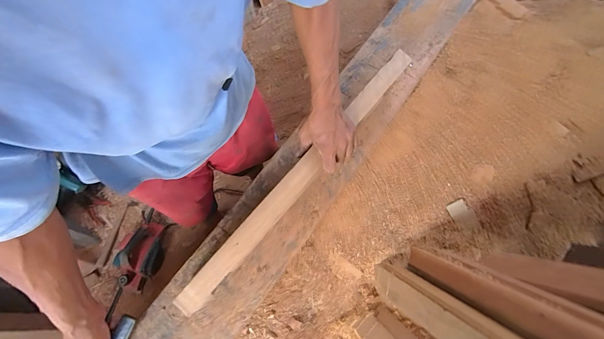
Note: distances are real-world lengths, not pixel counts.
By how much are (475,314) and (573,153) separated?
0.471 meters

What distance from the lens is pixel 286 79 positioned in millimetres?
1437

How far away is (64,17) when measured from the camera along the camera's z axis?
197 millimetres

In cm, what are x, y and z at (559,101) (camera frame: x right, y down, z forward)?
(60.7, -16.0, 67.7)

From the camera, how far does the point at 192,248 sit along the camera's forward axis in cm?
113.2

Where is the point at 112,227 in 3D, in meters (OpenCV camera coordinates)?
(-0.773, 0.236, 1.170)

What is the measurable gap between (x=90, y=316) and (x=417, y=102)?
2.629 feet

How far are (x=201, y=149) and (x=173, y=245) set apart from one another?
2.533ft

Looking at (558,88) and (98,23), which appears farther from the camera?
(558,88)

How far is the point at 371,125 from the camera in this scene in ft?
2.242

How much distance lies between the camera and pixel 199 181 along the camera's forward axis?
2.385ft

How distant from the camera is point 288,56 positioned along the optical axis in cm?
148.4

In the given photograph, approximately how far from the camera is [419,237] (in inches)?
29.37

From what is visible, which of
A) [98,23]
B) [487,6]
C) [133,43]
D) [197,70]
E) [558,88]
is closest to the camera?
[98,23]

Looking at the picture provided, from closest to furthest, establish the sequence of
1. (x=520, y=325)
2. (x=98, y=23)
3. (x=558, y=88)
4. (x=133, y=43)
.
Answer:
(x=98, y=23) < (x=133, y=43) < (x=520, y=325) < (x=558, y=88)

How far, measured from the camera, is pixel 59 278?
0.402 m

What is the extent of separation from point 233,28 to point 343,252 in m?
0.622

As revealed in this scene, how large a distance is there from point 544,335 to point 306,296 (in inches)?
20.11

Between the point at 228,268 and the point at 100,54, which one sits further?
the point at 228,268

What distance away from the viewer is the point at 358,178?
30.37 inches

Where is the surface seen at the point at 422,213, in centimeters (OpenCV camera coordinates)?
(31.5, 11.5, 75.2)

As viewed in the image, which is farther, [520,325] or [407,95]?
[407,95]

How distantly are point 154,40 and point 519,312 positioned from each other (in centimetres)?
65.3
